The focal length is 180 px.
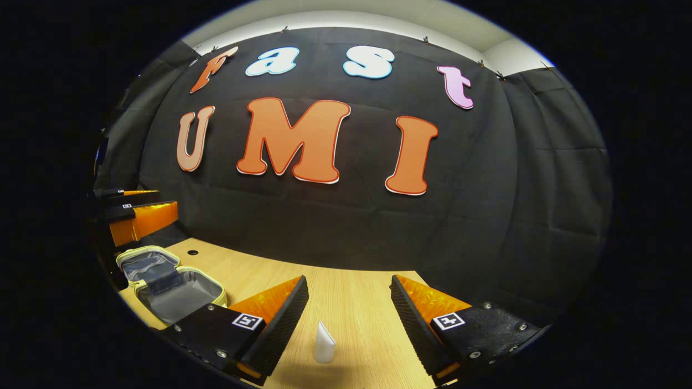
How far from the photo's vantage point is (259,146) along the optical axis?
52.5cm

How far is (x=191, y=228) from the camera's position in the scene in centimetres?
57.4

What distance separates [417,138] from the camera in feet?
1.839

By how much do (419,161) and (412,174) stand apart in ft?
0.187

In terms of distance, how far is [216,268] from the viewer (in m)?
0.469

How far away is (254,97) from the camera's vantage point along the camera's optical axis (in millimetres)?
493

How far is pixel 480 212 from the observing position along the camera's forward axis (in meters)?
0.628

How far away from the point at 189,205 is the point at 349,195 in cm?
67.4

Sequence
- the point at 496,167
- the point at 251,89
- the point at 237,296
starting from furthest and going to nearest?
the point at 496,167 → the point at 251,89 → the point at 237,296

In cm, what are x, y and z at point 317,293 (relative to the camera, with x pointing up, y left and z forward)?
(-33.8, 8.6, 47.3)

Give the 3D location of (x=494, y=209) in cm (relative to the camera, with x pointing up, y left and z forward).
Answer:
(-5.2, -67.9, 62.9)

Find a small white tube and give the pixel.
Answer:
(324,342)

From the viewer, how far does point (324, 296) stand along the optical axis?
46.1 centimetres

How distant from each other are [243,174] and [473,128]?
884mm

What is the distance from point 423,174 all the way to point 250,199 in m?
0.599

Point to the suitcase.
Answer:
(169,284)

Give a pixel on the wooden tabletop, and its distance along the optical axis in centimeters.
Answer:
[351, 295], 48.6 centimeters

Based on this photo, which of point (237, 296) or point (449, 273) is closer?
point (237, 296)

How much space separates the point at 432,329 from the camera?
5.7 centimetres

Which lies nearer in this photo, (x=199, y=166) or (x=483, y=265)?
(x=199, y=166)
